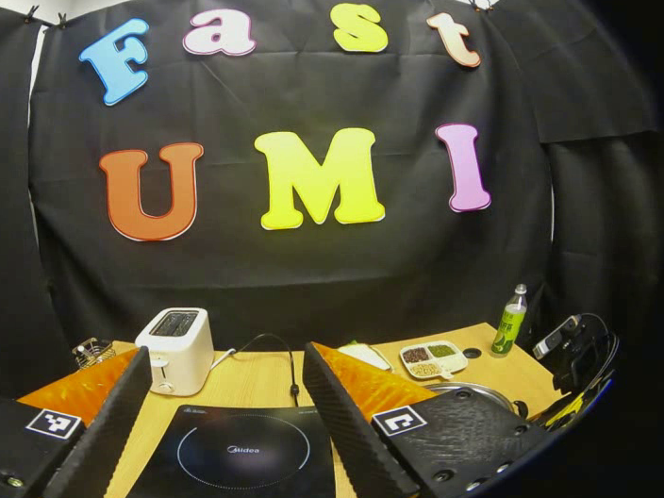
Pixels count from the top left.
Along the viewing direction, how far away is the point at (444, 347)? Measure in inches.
27.7
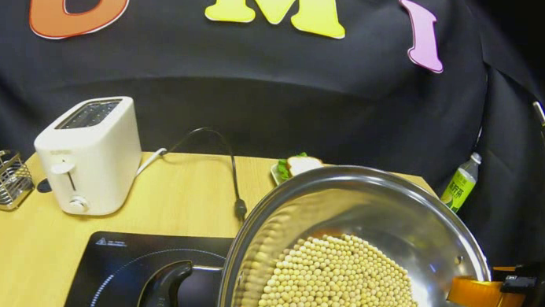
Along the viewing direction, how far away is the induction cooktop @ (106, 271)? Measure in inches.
7.6
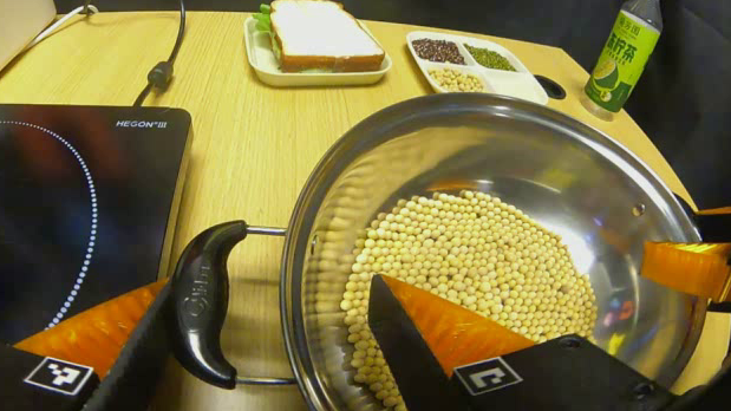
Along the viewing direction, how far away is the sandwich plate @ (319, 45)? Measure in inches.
12.4
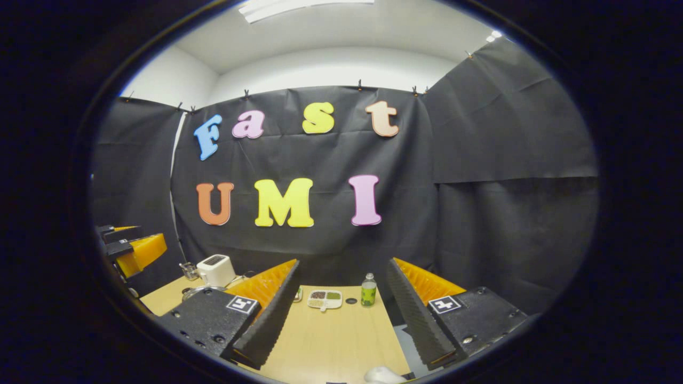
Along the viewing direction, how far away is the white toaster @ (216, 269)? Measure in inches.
24.4
